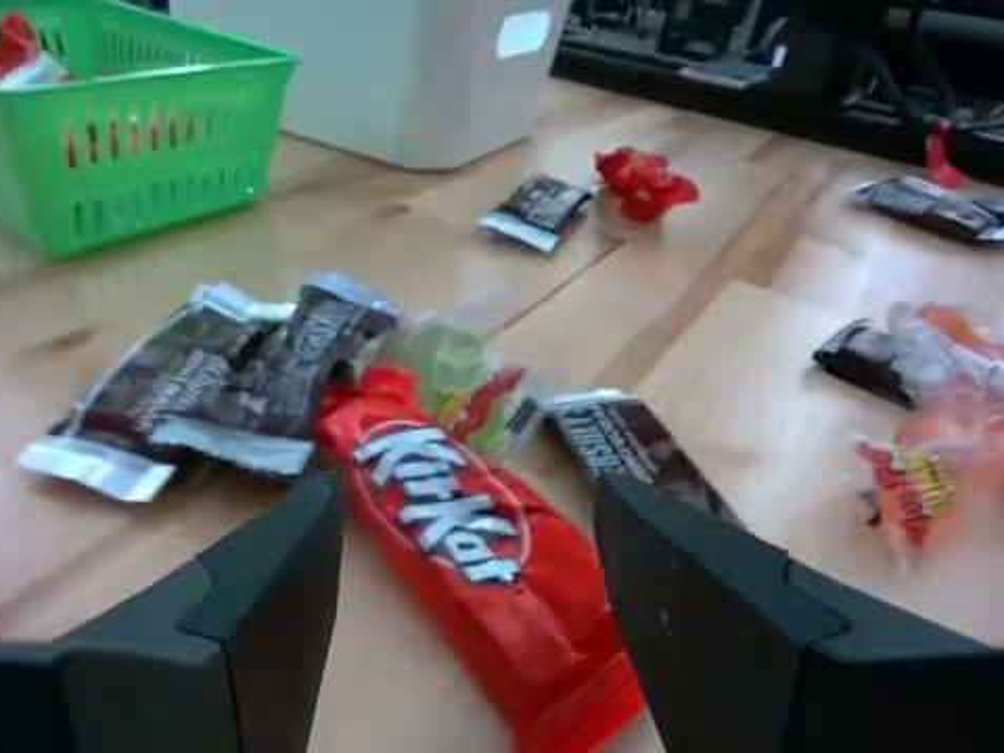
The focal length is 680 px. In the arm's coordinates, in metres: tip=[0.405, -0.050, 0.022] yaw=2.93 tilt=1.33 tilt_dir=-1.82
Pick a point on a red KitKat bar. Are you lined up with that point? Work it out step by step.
Red KitKat bar: pixel (471, 532)
Where the gripper would land if it went straight down: (452, 570)
Offset right in the image ~ 0.003 m
Offset up in the image ~ 0.008 m
Image right, in the arm's axes = (cos(yaw), sin(yaw)) = (cos(2.93), sin(2.93)) = (-0.978, 0.210)
Image up, in the arm's axes = (-sin(yaw), cos(yaw)) = (-0.210, -0.978)
Move = offset right * image right + offset up * image up = 0.003 * (-0.978, 0.210) + 0.008 * (-0.210, -0.978) = (-0.005, -0.007) m
Target = tip + move = (0.405, -0.050) + (-0.005, -0.007) = (0.400, -0.057) m
Length of the move = sqrt((-0.005)**2 + (-0.007)**2) = 0.009 m
Lined up (within 0.02 m)? 0.009 < 0.02, so yes
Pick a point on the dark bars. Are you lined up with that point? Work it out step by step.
Dark bars: pixel (226, 381)
Where the gripper would land if it went straight down: (452, 570)
Offset right in the image ~ -0.051 m
Offset up in the image ~ 0.051 m
Image right, in the arm's axes = (cos(yaw), sin(yaw)) = (cos(2.93), sin(2.93)) = (-0.978, 0.210)
Image up, in the arm's axes = (-sin(yaw), cos(yaw)) = (-0.210, -0.978)
Move = offset right * image right + offset up * image up = -0.051 * (-0.978, 0.210) + 0.051 * (-0.210, -0.978) = (0.039, -0.061) m
Target = tip + move = (0.405, -0.050) + (0.039, -0.061) = (0.444, -0.111) m
Length of the move = sqrt(0.039**2 + (-0.061)**2) = 0.072 m
Lined up (within 0.02 m)? 0.072 >= 0.02, so no
